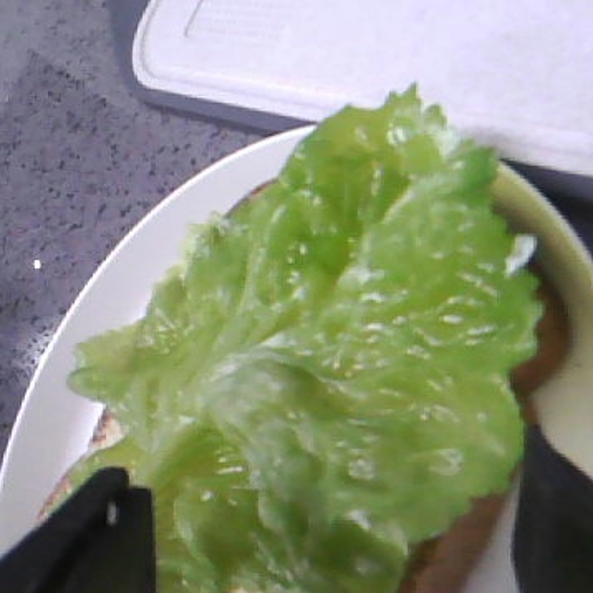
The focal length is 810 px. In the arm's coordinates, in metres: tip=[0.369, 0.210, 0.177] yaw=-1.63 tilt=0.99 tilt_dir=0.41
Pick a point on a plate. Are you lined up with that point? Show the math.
Plate: at (592, 403)
Spot straight below the gripper: (392, 539)
Offset right in the image ~ 0.023 m
Offset up in the image ~ 0.028 m
Image right, in the arm's axes = (cos(yaw), sin(yaw)) = (cos(-1.63), sin(-1.63)) = (-0.059, -0.998)
Image up, in the arm's axes = (-sin(yaw), cos(yaw)) = (0.998, -0.059)
Move = offset right * image right + offset up * image up = 0.023 * (-0.059, -0.998) + 0.028 * (0.998, -0.059) = (0.027, -0.025) m
Goal = tip + move = (0.369, 0.210) + (0.027, -0.025) = (0.396, 0.185) m
Distance to move = sqrt(0.027**2 + (-0.025)**2) = 0.037 m
Lined up (within 0.02 m)? 0.037 >= 0.02, so no
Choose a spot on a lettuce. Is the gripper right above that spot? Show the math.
Lettuce: at (308, 395)
Spot straight below the gripper: (392, 539)
Offset right in the image ~ -0.017 m
Offset up in the image ~ 0.029 m
Image right, in the arm's axes = (cos(yaw), sin(yaw)) = (cos(-1.63), sin(-1.63)) = (-0.059, -0.998)
Image up, in the arm's axes = (-sin(yaw), cos(yaw)) = (0.998, -0.059)
Move = offset right * image right + offset up * image up = -0.017 * (-0.059, -0.998) + 0.029 * (0.998, -0.059) = (0.030, 0.015) m
Goal = tip + move = (0.369, 0.210) + (0.030, 0.015) = (0.399, 0.225) m
Distance to move = sqrt(0.030**2 + 0.015**2) = 0.034 m
Lined up (within 0.02 m)? 0.034 >= 0.02, so no
